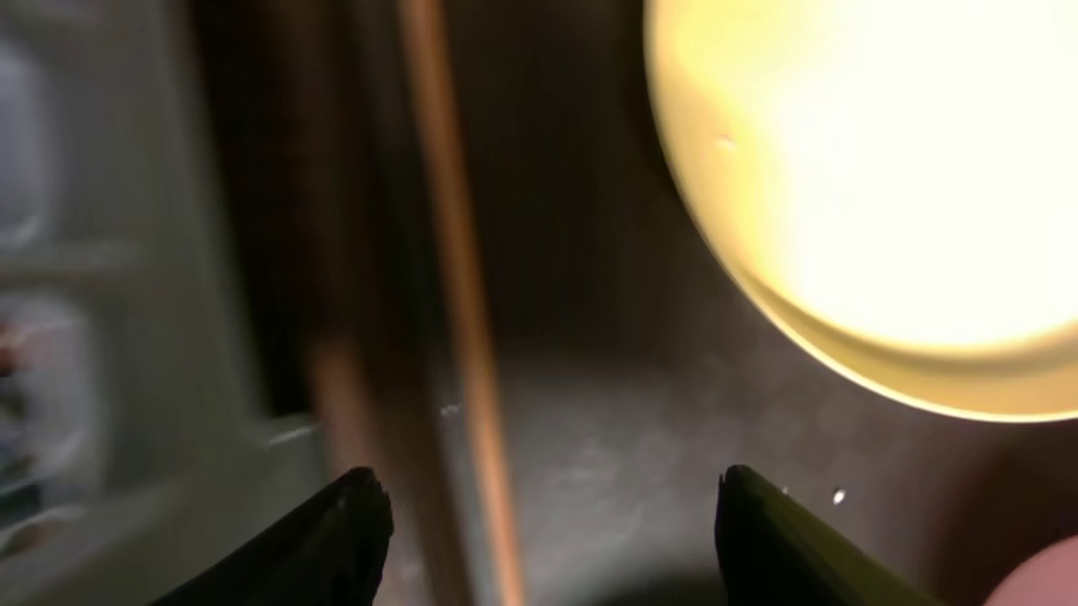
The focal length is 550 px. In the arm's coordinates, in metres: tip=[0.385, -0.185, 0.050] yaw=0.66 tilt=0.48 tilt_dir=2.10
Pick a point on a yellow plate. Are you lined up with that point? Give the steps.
Yellow plate: pixel (869, 116)
Going straight down, the gripper lands at: (525, 432)
Error right in the picture: about 0.093 m
Error up in the picture: about 0.087 m
Picture right, in the arm's axes = (cos(yaw), sin(yaw)) = (cos(0.66), sin(0.66)) = (0.790, 0.613)
Picture up, in the arm's axes = (-sin(yaw), cos(yaw)) = (-0.613, 0.790)
Move = error right * picture right + error up * picture up = 0.093 * (0.790, 0.613) + 0.087 * (-0.613, 0.790) = (0.020, 0.126) m
New position = tip + move = (0.385, -0.185) + (0.020, 0.126) = (0.405, -0.059) m
Length of the move = sqrt(0.020^2 + 0.126^2) = 0.128 m
Lined up (within 0.02 m)? 0.128 >= 0.02, so no
